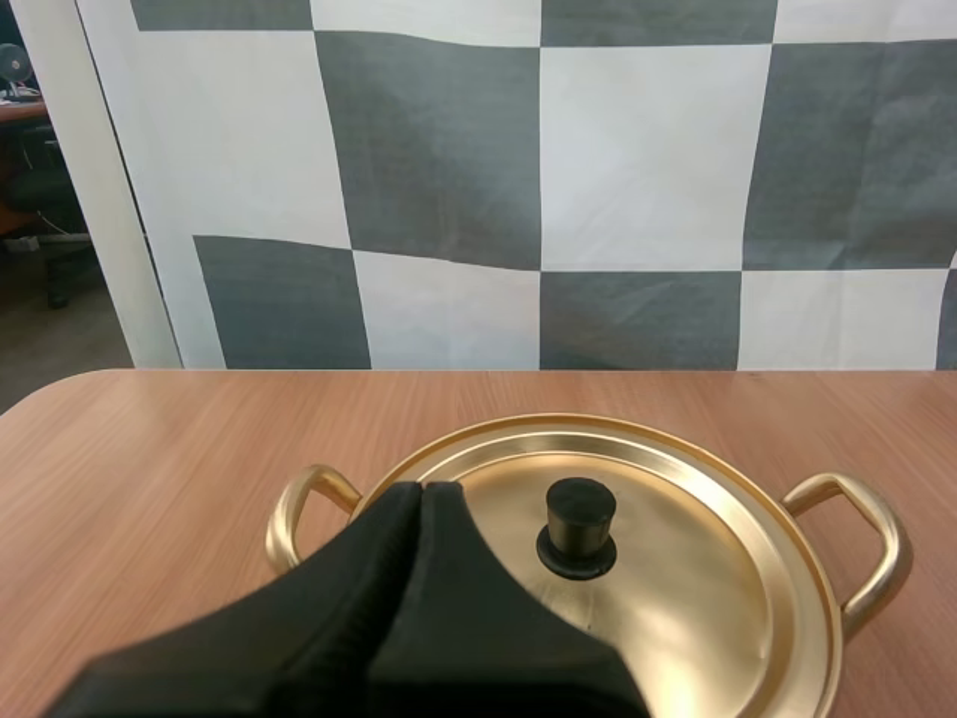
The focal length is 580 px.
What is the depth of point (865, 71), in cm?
39.0
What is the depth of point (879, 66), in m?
0.388
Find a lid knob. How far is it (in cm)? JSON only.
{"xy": [576, 546], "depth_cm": 18.9}
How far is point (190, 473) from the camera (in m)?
0.358
